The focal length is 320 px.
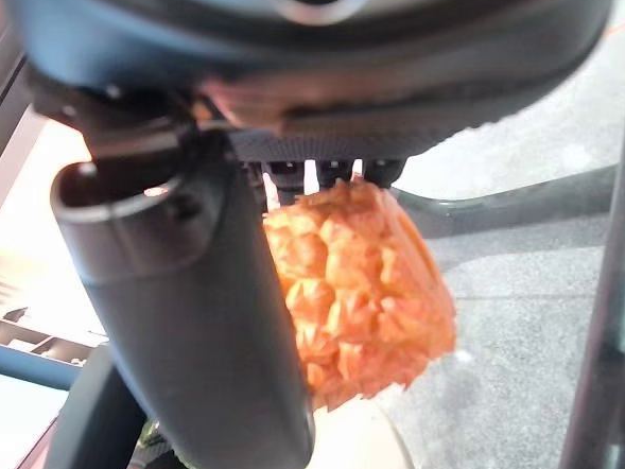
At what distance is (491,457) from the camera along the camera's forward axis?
17.63 inches

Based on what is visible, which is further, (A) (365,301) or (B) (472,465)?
(B) (472,465)

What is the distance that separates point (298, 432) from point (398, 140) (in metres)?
0.07

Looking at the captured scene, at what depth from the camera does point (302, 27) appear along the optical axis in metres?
0.04

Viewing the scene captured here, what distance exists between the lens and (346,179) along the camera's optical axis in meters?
0.12

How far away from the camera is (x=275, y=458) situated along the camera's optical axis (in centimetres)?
7.2

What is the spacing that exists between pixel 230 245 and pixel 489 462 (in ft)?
1.90

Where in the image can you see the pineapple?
(357, 302)

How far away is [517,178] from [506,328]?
29.9 cm

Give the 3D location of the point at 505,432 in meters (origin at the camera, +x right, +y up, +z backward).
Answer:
(0.274, -0.281, -0.449)

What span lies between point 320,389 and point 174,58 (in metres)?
0.09

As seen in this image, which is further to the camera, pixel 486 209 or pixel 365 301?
pixel 486 209

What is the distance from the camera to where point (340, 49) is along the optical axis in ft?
0.14

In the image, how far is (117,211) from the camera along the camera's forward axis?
41 millimetres

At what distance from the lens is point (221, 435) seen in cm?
6.1

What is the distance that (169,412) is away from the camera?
5.5 centimetres

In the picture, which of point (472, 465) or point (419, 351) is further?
point (472, 465)

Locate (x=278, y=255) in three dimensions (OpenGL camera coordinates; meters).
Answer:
(-0.012, -0.007, -0.112)
